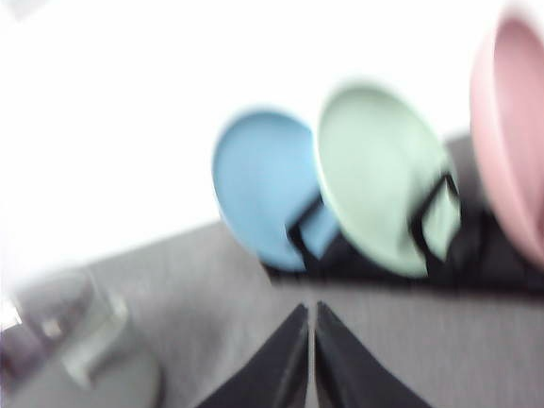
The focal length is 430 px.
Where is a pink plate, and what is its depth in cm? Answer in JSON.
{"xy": [526, 131], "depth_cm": 37.6}
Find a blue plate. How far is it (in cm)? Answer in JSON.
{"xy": [265, 173], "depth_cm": 53.8}
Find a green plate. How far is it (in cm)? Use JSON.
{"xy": [382, 159], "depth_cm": 45.7}
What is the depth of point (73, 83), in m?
0.790
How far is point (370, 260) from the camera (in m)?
0.492
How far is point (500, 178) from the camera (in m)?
0.280
